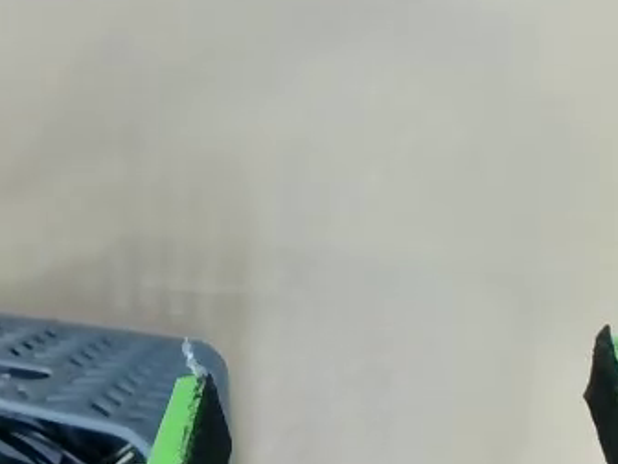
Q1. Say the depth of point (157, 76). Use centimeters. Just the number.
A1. 32.8

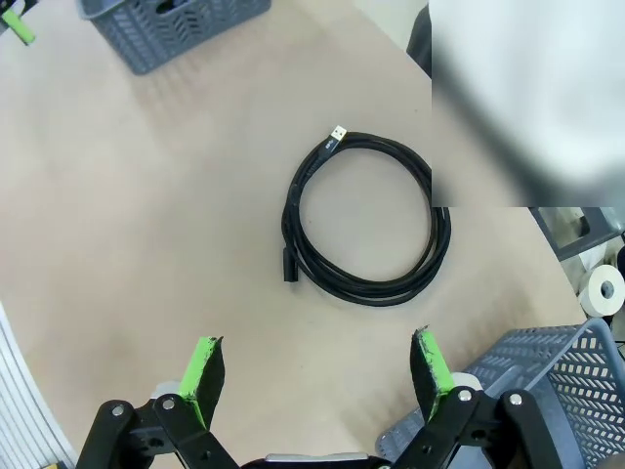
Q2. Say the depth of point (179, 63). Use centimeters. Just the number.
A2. 37.3

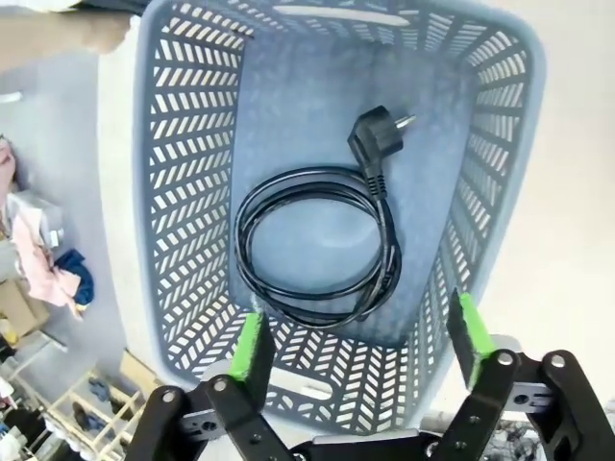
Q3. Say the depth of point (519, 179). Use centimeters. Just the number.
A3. 14.5

